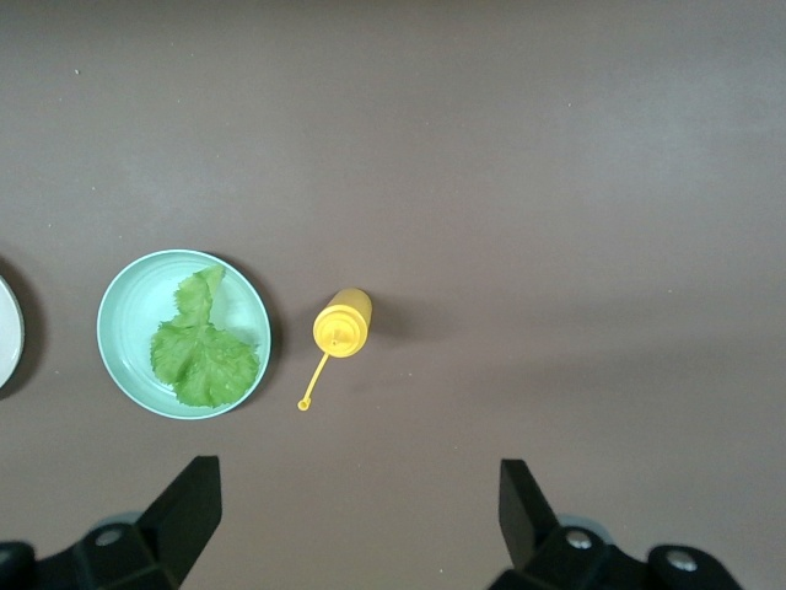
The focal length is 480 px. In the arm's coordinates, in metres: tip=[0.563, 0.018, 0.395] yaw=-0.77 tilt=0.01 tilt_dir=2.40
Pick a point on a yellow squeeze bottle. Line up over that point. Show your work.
Yellow squeeze bottle: pixel (342, 325)
Where the gripper would land: (388, 308)
Offset right in the picture ≈ -0.037 m
Offset up in the picture ≈ 0.007 m, ignoring height (the point only appears below the landing spot because of the viewpoint)
Picture right, in the arm's axes = (cos(yaw), sin(yaw)) = (cos(-0.77), sin(-0.77)) = (0.718, -0.696)
Picture up, in the arm's axes = (-sin(yaw), cos(yaw)) = (0.696, 0.718)
Move = offset right * picture right + offset up * picture up = -0.037 * (0.718, -0.696) + 0.007 * (0.696, 0.718) = (-0.022, 0.031) m
Goal = tip + move = (0.563, 0.018) + (-0.022, 0.031) = (0.541, 0.049) m
Length of the move = sqrt((-0.022)^2 + 0.031^2) = 0.038 m
Already lined up (within 0.02 m)? 0.038 >= 0.02, so no
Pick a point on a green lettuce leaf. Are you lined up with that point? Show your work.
Green lettuce leaf: pixel (209, 368)
Where the gripper would land: (388, 308)
Offset right in the picture ≈ -0.210 m
Offset up in the picture ≈ -0.067 m
Picture right, in the arm's axes = (cos(yaw), sin(yaw)) = (cos(-0.77), sin(-0.77)) = (0.718, -0.696)
Picture up, in the arm's axes = (-sin(yaw), cos(yaw)) = (0.696, 0.718)
Move = offset right * picture right + offset up * picture up = -0.210 * (0.718, -0.696) + (-0.067) * (0.696, 0.718) = (-0.197, 0.098) m
Goal = tip + move = (0.563, 0.018) + (-0.197, 0.098) = (0.366, 0.116) m
Length of the move = sqrt((-0.197)^2 + 0.098^2) = 0.220 m
Lined up (within 0.02 m)? 0.220 >= 0.02, so no
